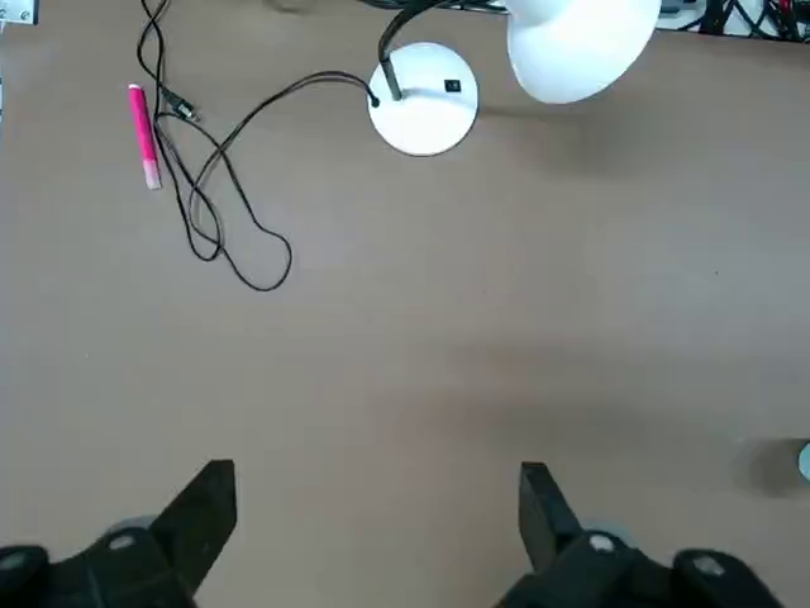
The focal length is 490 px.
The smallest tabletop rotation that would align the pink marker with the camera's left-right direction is 81°.
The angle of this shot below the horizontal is 88°.
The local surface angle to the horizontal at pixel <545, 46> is 64°.
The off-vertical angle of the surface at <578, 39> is 46°.
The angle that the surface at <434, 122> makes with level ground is 5°.
